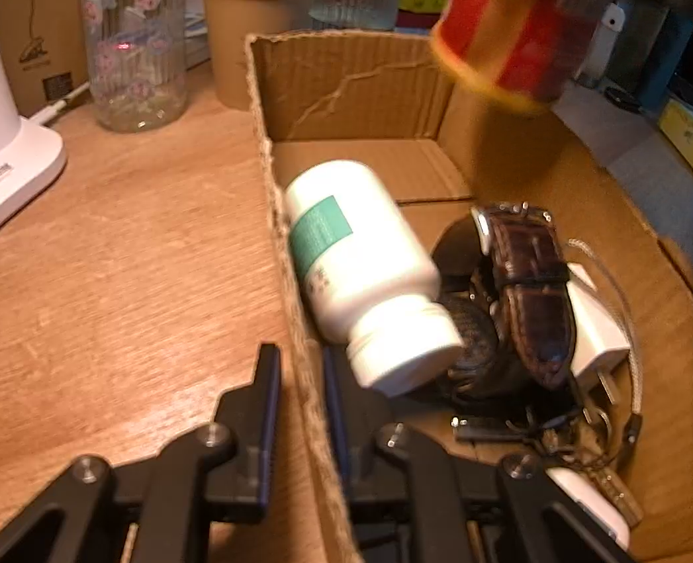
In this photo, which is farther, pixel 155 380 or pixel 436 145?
pixel 436 145

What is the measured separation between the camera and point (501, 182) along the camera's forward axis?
0.624 ft

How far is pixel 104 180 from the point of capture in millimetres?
176

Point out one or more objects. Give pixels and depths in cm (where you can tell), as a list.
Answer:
- teal label (322, 233): 12.6 cm
- shallow brown cardboard box (371, 169)
- dark brown leather strap (517, 306): 9.4 cm

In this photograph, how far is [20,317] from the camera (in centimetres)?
12.2

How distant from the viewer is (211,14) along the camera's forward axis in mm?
185

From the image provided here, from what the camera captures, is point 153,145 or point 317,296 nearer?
point 317,296

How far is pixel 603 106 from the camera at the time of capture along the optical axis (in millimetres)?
388

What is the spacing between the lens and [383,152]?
221 millimetres

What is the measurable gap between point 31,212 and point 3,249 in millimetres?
26

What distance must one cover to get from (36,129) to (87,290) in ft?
0.41

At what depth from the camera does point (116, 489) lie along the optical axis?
2.47 inches

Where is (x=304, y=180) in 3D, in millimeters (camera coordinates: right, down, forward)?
(-14, -35, 138)

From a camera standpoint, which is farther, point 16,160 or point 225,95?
point 225,95

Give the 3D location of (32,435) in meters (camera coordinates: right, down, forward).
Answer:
(-0.103, 0.055, 0.099)

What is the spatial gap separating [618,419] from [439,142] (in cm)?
18.3

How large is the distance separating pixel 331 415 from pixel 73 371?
9.6 centimetres

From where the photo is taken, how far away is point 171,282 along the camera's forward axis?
0.15 metres
